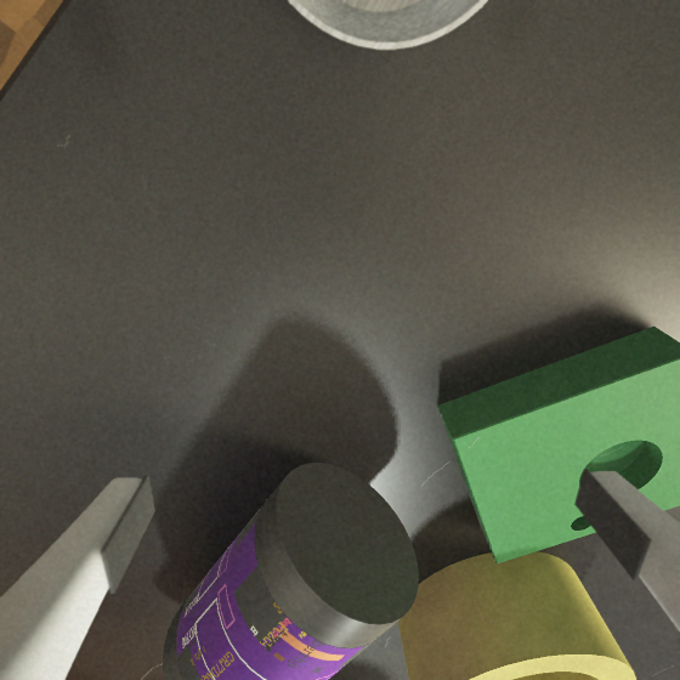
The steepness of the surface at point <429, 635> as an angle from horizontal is 90 deg.
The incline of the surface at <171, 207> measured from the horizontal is 0 deg.
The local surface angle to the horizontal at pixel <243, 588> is 65 deg.
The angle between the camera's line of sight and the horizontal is 60 deg.
